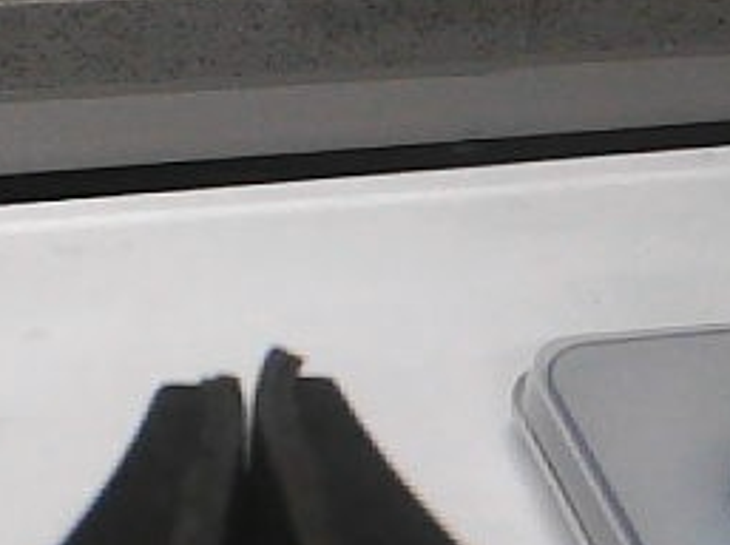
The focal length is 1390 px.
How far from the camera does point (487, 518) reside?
466 millimetres

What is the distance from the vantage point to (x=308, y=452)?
107mm

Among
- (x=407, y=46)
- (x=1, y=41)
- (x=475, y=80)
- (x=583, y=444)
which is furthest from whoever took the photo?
(x=475, y=80)

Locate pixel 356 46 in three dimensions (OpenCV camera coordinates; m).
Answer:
(-0.003, -0.092, 0.565)

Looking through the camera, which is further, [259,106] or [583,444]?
[259,106]

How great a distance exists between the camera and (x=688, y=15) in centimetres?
60.7

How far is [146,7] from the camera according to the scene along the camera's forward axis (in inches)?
20.80

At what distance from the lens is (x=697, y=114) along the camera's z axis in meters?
0.667

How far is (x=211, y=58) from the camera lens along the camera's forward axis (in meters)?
0.550

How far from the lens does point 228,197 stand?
593mm

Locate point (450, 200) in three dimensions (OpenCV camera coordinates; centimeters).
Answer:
(3.7, -3.2, 61.0)

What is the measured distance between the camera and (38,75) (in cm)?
53.4

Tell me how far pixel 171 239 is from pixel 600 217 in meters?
0.186

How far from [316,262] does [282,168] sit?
0.069 m

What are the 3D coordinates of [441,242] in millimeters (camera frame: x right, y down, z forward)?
(32, -13, 584)

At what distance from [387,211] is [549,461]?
16.8 cm

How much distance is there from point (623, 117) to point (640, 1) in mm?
74

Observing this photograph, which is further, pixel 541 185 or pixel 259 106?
pixel 541 185

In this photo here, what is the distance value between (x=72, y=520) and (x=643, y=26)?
32.2 cm

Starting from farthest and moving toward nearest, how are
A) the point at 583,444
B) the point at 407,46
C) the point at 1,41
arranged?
the point at 407,46 > the point at 1,41 > the point at 583,444

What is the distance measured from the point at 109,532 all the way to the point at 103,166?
19.75 inches

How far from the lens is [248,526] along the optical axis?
0.371 ft

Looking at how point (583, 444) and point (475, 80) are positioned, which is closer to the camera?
point (583, 444)
